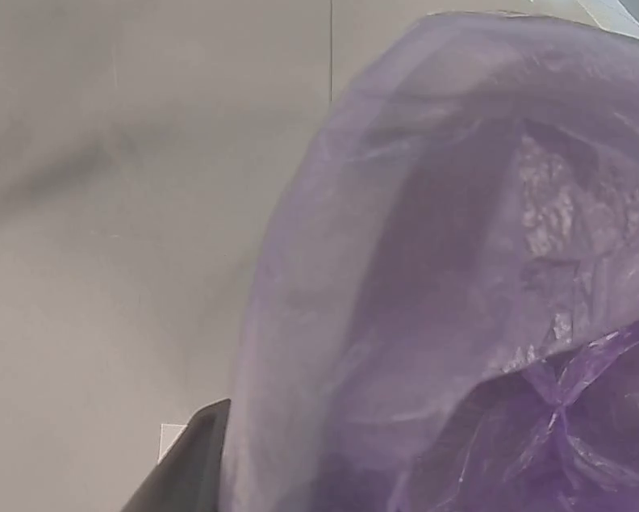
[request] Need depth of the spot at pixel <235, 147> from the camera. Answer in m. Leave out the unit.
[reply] 0.315
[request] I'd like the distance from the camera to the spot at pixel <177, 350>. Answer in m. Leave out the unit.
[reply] 0.279
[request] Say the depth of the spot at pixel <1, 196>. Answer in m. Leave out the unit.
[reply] 0.244
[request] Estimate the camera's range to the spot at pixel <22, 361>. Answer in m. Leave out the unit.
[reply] 0.238
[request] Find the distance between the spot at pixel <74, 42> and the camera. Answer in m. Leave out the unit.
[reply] 0.276
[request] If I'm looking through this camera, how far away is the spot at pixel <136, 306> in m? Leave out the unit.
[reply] 0.273
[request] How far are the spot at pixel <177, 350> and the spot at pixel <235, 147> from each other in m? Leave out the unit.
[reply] 0.160
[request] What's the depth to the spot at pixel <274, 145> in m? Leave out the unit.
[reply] 0.328
